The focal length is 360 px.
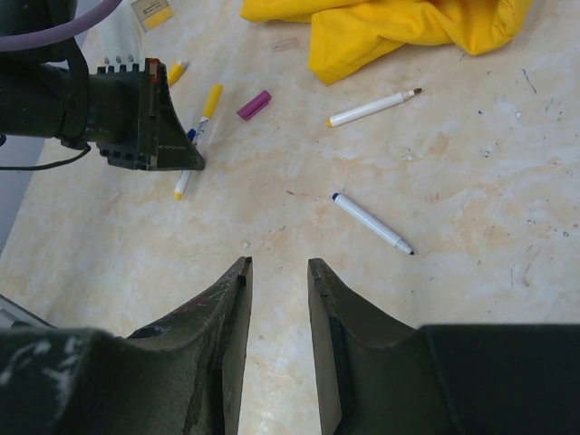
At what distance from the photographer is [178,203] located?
0.418m

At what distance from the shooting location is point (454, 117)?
28.4 cm

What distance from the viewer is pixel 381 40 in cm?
29.7

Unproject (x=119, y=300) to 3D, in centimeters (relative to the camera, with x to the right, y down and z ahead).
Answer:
(-20.6, 9.7, 42.5)

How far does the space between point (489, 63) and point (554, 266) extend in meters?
0.165

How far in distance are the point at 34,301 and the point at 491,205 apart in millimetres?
596

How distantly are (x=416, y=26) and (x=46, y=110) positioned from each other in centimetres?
29.1

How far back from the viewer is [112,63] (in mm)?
317

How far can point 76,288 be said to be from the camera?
473 mm

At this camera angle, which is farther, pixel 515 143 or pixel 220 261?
pixel 220 261

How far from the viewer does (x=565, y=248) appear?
226mm

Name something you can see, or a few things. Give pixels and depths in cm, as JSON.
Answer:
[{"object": "blue-ended pen", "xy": [372, 222], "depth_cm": 28.8}, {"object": "dark-tipped pen", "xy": [373, 107], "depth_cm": 31.5}]

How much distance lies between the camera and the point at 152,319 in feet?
1.276

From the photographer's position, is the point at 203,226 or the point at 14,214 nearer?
the point at 203,226

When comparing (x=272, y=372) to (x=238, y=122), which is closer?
(x=272, y=372)

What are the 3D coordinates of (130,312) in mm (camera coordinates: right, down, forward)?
(-186, 107, 410)

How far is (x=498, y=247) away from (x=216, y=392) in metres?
0.234

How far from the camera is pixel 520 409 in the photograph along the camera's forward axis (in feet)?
0.097
